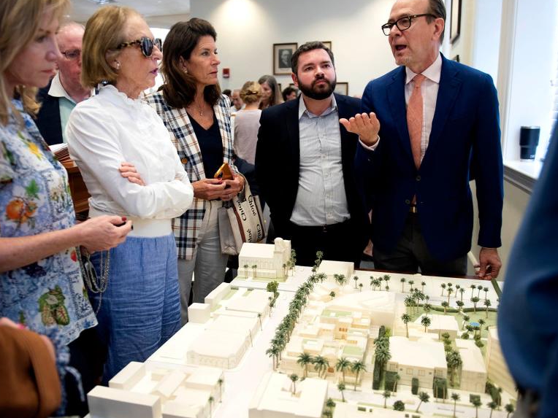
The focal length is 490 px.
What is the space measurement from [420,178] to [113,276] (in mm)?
1585

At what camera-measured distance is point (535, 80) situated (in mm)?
3821

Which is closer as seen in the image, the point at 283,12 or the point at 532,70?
the point at 532,70

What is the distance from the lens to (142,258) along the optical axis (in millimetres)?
2033

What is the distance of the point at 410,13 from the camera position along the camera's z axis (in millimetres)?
2562

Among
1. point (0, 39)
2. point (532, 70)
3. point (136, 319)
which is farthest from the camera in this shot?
point (532, 70)

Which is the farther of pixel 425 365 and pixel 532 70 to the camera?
pixel 532 70

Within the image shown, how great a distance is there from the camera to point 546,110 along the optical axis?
391 centimetres

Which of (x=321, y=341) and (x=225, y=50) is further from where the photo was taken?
(x=225, y=50)

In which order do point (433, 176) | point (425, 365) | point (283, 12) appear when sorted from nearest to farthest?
point (425, 365)
point (433, 176)
point (283, 12)

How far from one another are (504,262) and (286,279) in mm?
2030

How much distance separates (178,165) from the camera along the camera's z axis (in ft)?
7.43

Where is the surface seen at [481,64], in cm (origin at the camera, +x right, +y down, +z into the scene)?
(184, -131, 457)

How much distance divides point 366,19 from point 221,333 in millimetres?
8387

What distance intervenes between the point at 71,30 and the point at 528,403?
3118 mm

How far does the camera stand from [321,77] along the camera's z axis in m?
3.00

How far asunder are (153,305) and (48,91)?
1675mm

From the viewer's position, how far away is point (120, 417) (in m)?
1.46

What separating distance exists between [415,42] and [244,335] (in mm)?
1728

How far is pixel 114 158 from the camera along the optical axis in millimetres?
1930

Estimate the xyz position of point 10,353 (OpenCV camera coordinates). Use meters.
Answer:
(-0.48, 0.26, 0.86)

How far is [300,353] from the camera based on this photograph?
5.77 feet

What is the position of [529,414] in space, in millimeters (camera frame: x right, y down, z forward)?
(356, 293, 715)
